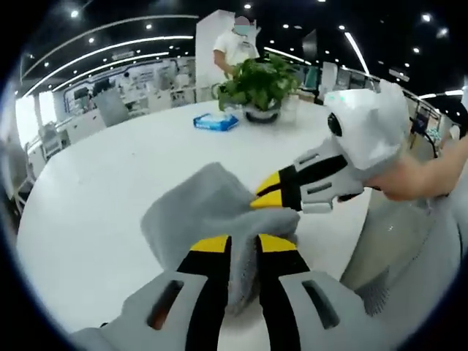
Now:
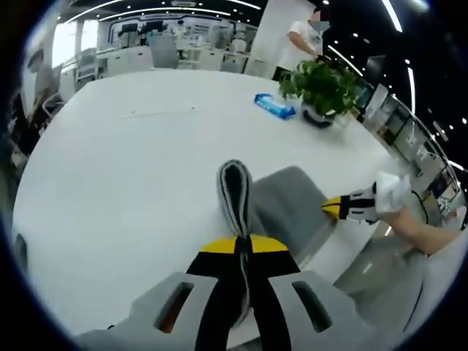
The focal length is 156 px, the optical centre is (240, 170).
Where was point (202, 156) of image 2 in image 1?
[141, 195]
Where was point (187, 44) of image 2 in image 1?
[136, 95]
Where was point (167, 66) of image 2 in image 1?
[117, 123]
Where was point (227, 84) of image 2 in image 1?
[168, 120]
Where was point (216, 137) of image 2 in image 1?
[155, 173]
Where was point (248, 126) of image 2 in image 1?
[188, 151]
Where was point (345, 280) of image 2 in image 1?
[351, 275]
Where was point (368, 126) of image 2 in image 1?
hidden
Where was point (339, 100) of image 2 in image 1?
[274, 86]
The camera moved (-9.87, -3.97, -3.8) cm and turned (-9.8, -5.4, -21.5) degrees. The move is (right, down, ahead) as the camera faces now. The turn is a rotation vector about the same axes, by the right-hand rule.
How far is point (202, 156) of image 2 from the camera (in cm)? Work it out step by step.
Same point in image 1: (141, 195)
Lens distortion: too large to triangulate
Estimated depth: about 34.2 cm
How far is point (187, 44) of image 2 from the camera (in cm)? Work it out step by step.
Same point in image 1: (136, 95)
Lens distortion: too large to triangulate
Estimated depth: about 212.5 cm
